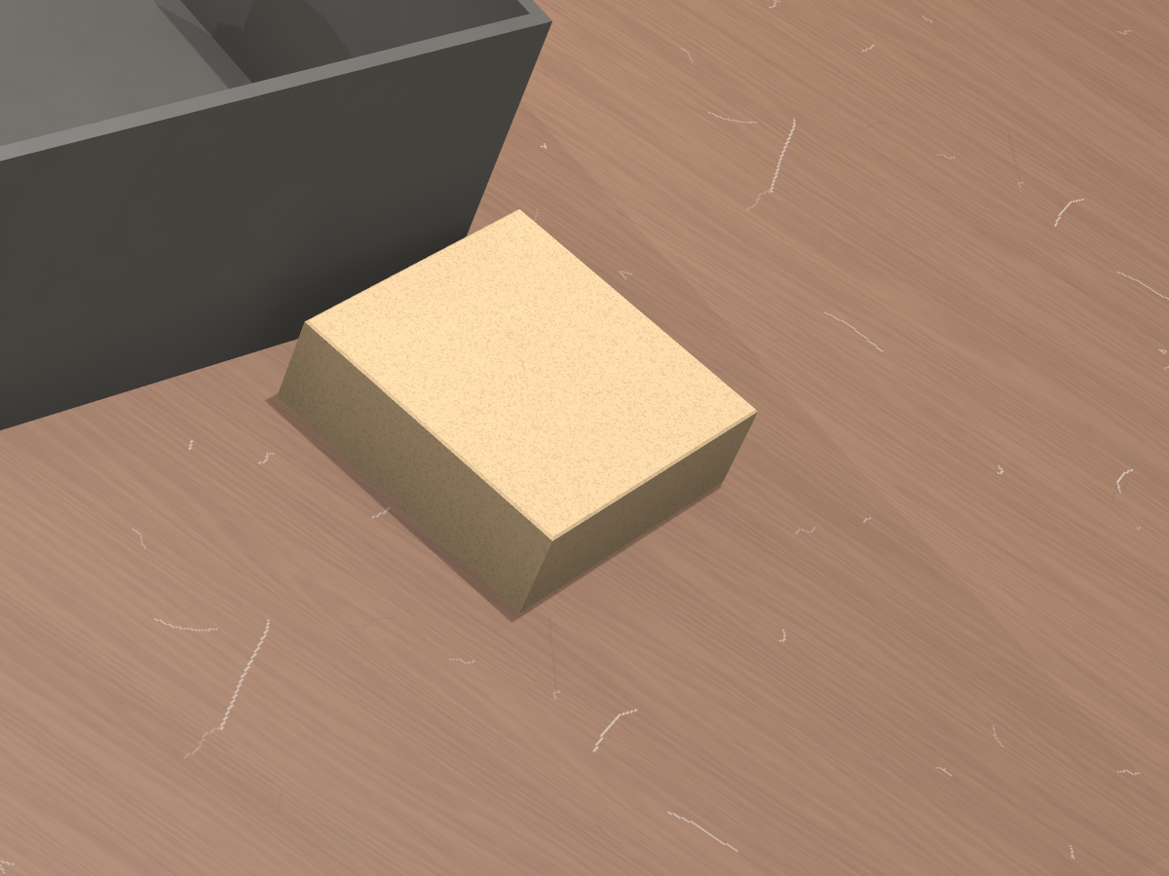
Operator: How far does the box at (515, 407) sit from point (536, 689)? Reply in plain English.
Robot: The box at (515, 407) lies at a distance from point (536, 689) of about 9.2 cm.
Operator: what depth is the box at (515, 407) at
Reply in plain English.
Robot: The box at (515, 407) sits 112.5 cm from the camera.
Operator: between point (815, 98) and point (547, 366) which is further from camera
Reply in plain English.
Robot: Given point (815, 98) and point (547, 366), the farther one from the lens is point (815, 98).
Operator: Estimate depth: point (638, 368). Reply in plain English.
Robot: In camera coordinates, point (638, 368) has a depth of 115.6 cm.
Operator: What's the depth to point (792, 590)? Reply in plain English.
Robot: Point (792, 590) sits 115.9 cm from the camera.
Operator: I want to know how far point (536, 689) is from the camera. Reply in plain English.
Robot: Point (536, 689) sits 109.2 cm from the camera.
Operator: Not the pixel distance, the real one: how far is point (792, 590) from point (547, 366)? Reply in plain English.
Robot: The real-world distance between point (792, 590) and point (547, 366) is approximately 10.7 cm.
